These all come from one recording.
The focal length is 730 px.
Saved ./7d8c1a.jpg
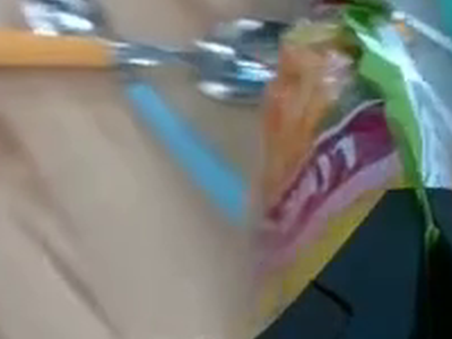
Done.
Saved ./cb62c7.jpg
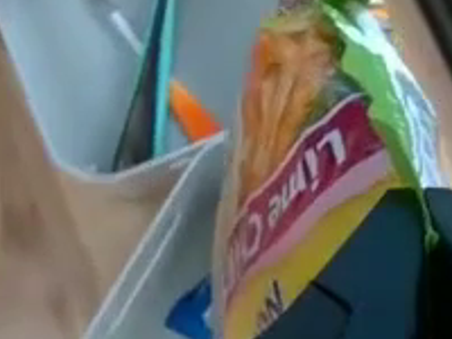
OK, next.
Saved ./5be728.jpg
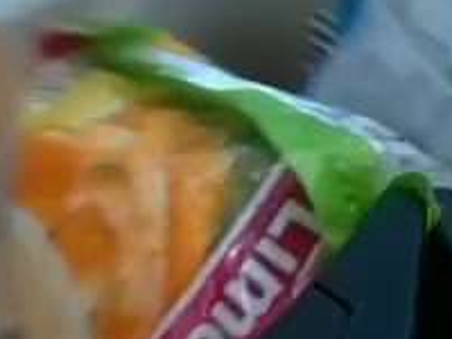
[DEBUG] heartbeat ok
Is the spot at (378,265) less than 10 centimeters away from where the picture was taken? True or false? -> true
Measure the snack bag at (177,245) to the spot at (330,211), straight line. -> about 2.4 centimeters
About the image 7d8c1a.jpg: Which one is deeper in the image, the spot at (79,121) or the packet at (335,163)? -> the spot at (79,121)
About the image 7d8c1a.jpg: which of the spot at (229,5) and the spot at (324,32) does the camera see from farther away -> the spot at (229,5)
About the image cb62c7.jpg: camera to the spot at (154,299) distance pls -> about 32.7 centimeters
